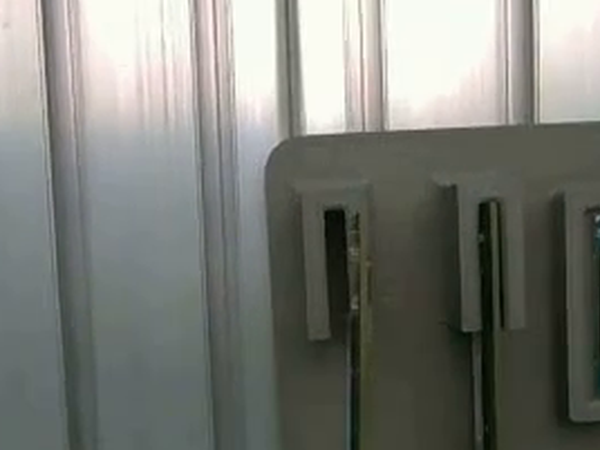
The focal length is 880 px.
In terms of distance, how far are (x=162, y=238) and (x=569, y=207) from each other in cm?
10.5

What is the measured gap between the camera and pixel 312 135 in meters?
0.23

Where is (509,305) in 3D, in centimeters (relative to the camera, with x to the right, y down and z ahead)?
(4.9, 1.9, 20.5)

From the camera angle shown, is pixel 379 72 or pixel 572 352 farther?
pixel 379 72

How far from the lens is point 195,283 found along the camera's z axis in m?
0.23

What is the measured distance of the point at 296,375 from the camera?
228mm

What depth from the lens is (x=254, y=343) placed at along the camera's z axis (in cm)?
23.5

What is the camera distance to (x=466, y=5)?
236mm

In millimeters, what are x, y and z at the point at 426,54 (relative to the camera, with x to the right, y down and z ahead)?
(33, -44, 236)

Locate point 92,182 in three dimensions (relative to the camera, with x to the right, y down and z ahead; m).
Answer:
(-0.055, -0.011, 0.236)

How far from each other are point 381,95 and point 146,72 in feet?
0.20

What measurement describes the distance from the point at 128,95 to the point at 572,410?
14.0 centimetres

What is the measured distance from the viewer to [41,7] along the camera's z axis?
0.780 feet

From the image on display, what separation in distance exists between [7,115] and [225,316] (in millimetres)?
78

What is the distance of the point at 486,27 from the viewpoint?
0.24m

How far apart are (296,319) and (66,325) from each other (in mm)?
63

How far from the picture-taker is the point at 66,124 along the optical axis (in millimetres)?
238

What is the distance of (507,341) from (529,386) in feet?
0.04

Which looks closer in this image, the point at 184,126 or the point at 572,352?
the point at 572,352

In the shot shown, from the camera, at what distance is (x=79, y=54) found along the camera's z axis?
9.33 inches
